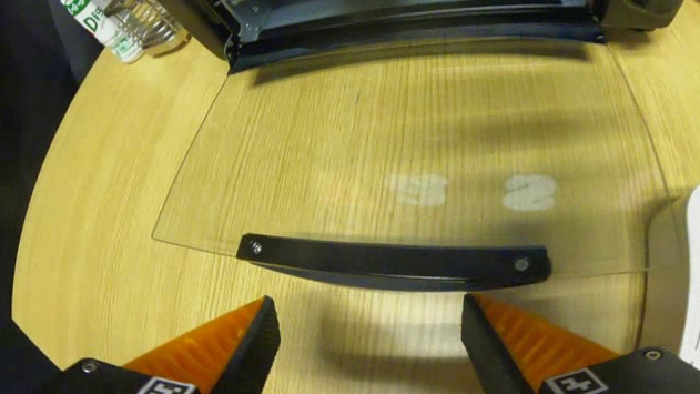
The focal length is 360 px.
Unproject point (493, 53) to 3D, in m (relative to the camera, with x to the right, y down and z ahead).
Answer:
(0.094, -0.105, 0.206)

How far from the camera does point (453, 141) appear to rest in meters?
0.195

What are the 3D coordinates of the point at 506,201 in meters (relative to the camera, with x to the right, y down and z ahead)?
(0.079, 0.004, 0.173)

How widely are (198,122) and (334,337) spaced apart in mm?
220

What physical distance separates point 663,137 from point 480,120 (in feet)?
0.379

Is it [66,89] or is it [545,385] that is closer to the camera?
[545,385]

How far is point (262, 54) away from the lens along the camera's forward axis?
0.237 m

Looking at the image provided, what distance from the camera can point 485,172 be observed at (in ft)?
0.598

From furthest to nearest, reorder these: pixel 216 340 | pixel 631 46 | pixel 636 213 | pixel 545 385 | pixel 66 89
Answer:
pixel 66 89
pixel 631 46
pixel 636 213
pixel 216 340
pixel 545 385

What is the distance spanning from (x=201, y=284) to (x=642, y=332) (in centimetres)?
25.7

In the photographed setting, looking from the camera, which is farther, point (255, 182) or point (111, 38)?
point (111, 38)

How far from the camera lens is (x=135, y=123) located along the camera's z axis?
0.323 meters

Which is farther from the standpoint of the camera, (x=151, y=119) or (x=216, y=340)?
(x=151, y=119)

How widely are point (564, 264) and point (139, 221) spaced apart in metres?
0.300

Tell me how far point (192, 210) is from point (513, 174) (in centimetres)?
21.2

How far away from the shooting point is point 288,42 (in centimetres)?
22.9

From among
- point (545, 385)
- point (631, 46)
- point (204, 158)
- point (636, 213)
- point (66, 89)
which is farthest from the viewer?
point (66, 89)

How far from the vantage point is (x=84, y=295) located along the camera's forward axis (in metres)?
0.267

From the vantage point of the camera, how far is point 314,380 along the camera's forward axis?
6.80 inches

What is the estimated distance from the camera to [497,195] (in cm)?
17.5

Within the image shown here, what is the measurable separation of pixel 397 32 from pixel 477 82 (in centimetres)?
6.1

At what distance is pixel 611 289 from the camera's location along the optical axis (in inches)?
5.38

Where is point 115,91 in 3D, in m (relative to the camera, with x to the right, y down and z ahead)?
(-0.300, -0.142, 0.374)
